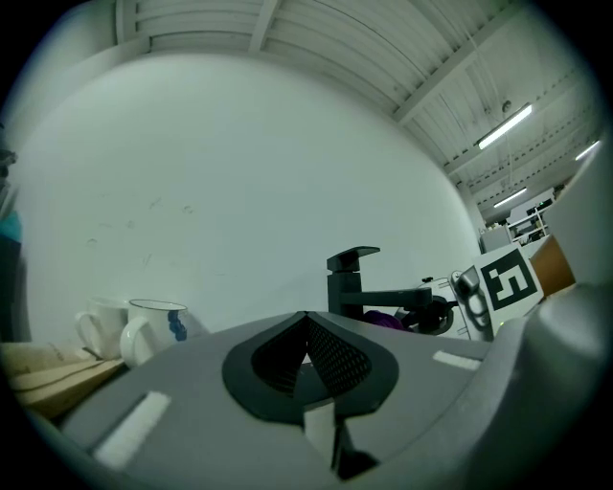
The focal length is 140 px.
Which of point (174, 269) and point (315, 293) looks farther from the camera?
point (315, 293)

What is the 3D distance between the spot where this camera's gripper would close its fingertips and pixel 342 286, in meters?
0.11

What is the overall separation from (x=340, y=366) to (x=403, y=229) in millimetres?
536

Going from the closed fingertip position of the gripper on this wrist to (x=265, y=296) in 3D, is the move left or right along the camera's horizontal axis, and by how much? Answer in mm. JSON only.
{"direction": "left", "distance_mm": 76}

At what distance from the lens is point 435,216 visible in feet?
2.31

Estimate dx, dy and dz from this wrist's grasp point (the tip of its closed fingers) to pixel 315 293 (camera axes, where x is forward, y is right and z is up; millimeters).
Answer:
(150, 8, -41)

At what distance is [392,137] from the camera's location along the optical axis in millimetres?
893

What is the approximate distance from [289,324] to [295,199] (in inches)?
10.40

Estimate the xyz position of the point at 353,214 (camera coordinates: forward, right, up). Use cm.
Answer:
(37.1, 12.5, 7.5)

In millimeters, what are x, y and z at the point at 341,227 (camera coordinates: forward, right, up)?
(338, 82, 37)

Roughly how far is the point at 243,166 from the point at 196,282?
252 millimetres

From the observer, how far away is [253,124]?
33.5 cm

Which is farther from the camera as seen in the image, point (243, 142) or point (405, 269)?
point (405, 269)

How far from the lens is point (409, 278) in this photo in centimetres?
39.6

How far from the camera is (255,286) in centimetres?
22.3

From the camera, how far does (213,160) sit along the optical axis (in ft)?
0.84

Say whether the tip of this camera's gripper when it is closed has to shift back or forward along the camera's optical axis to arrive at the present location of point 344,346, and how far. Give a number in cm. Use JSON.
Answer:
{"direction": "back", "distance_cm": 4.7}

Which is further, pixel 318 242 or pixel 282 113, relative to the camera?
pixel 282 113

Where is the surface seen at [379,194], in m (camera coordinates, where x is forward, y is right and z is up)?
(0.466, 0.257, 0.171)

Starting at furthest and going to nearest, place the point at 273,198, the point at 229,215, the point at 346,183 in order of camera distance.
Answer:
1. the point at 346,183
2. the point at 273,198
3. the point at 229,215

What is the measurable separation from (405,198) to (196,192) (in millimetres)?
740

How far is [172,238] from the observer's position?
18.7cm

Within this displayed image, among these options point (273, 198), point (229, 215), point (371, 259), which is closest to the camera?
point (229, 215)

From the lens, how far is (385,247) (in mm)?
386

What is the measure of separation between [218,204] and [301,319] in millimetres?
244

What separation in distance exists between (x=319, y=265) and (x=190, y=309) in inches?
9.25

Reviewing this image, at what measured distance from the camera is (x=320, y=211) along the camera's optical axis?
32.7cm
